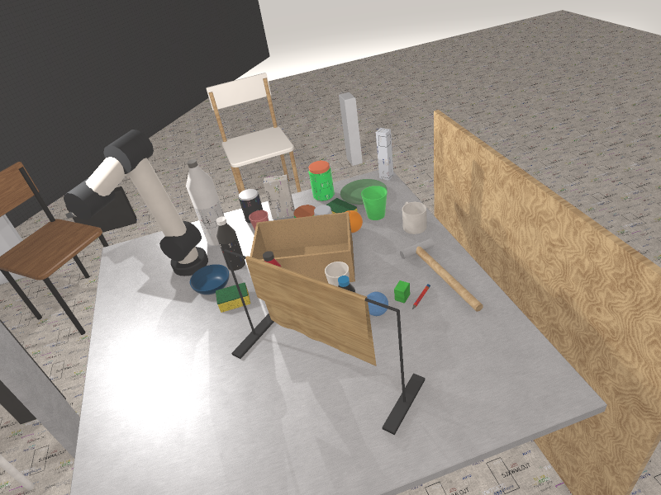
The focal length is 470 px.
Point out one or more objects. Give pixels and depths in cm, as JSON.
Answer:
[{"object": "can", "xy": [249, 202], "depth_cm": 168.8}, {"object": "box", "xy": [384, 153], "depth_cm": 179.0}, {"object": "cup", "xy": [377, 205], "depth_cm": 161.2}]

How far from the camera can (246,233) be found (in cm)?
170.5

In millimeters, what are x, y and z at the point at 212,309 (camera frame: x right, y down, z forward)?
(-353, 187, 1420)

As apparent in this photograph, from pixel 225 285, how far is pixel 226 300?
0.314ft

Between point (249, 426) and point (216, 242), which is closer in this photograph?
point (249, 426)

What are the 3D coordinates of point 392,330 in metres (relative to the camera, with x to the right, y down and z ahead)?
(0.166, 0.221, 1.263)

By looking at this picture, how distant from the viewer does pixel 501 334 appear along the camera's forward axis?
1.203m

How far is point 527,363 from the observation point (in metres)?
1.127

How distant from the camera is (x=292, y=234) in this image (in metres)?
1.561

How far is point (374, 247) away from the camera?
154.7 cm

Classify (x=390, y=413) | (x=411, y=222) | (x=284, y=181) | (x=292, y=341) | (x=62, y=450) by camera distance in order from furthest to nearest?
(x=62, y=450) → (x=284, y=181) → (x=411, y=222) → (x=292, y=341) → (x=390, y=413)

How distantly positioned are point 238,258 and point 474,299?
2.423 feet

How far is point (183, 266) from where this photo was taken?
5.086ft

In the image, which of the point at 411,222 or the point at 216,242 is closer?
the point at 411,222

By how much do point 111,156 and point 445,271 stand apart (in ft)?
3.295

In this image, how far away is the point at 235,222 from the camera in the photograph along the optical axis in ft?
5.819

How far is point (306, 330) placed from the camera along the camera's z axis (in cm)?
115.0

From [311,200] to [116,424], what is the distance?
1008 millimetres
